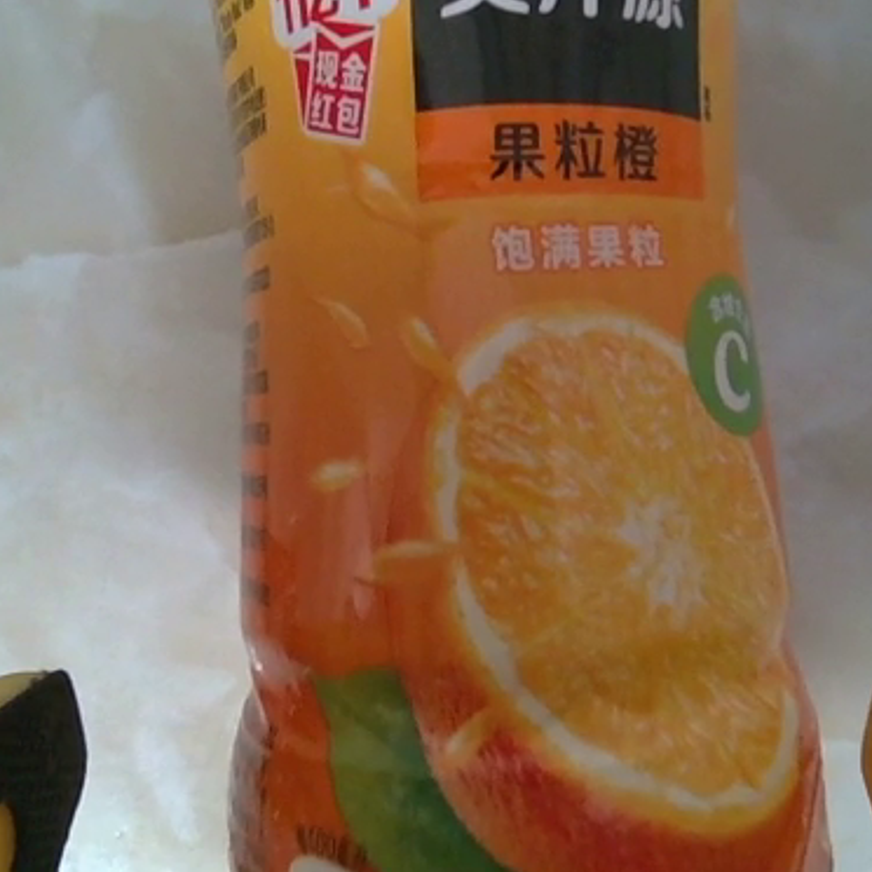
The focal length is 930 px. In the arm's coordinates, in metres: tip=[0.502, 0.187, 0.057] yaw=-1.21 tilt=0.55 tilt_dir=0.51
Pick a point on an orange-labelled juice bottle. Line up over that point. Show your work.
Orange-labelled juice bottle: pixel (514, 432)
Spot straight below the gripper: (473, 719)
Offset right in the image ≈ 0.006 m
Offset up in the image ≈ 0.029 m
Image right, in the arm's axes = (cos(yaw), sin(yaw)) = (cos(-1.21), sin(-1.21)) = (0.353, -0.936)
Image up, in the arm's axes = (-sin(yaw), cos(yaw)) = (0.936, 0.353)
Move = offset right × image right + offset up × image up = 0.006 × (0.353, -0.936) + 0.029 × (0.936, 0.353) = (0.029, 0.005) m
New position = tip + move = (0.502, 0.187) + (0.029, 0.005) = (0.531, 0.192) m
Length of the move = √(0.029² + 0.005²) = 0.029 m
Lined up to begin with (within 0.02 m)? 0.029 ≥ 0.02, so no
